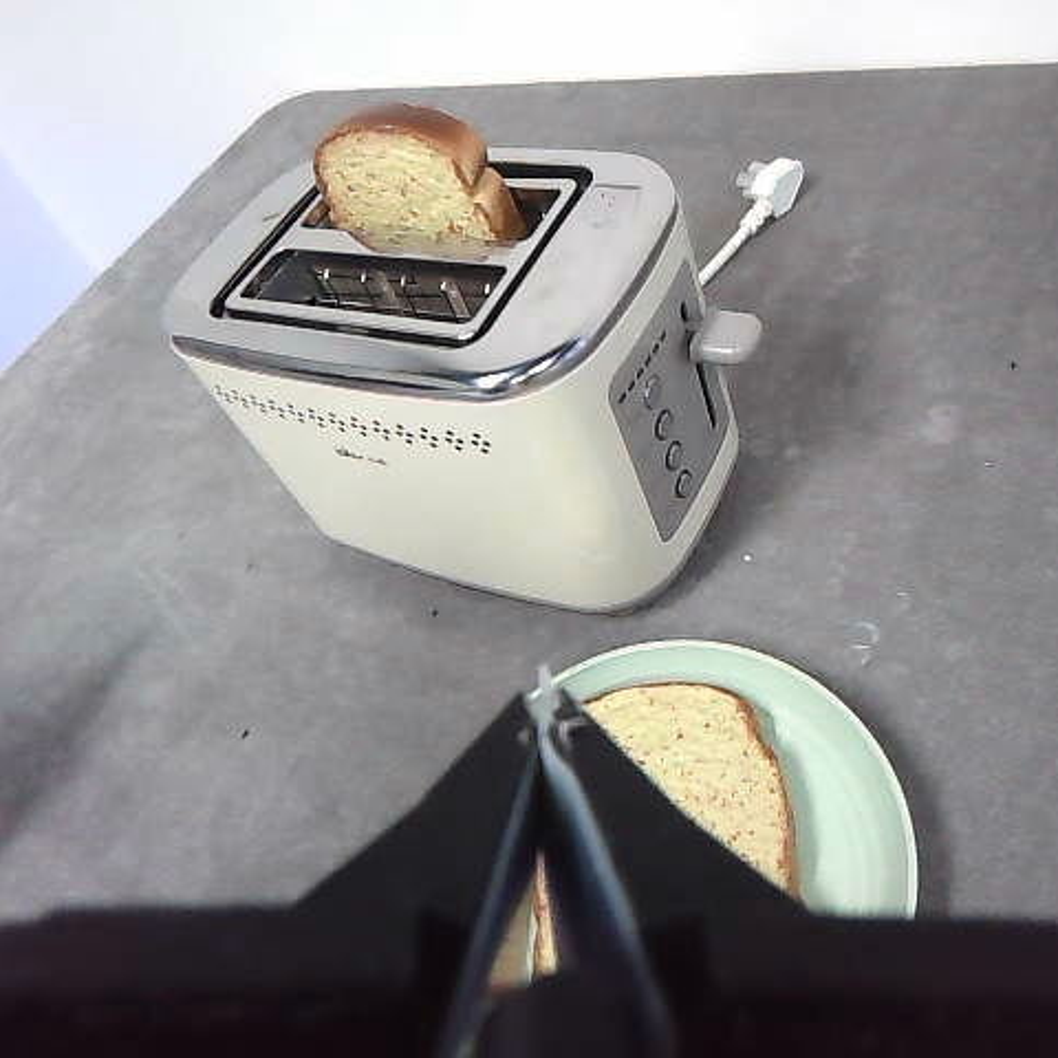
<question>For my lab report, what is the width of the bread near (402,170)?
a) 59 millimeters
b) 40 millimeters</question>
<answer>a) 59 millimeters</answer>
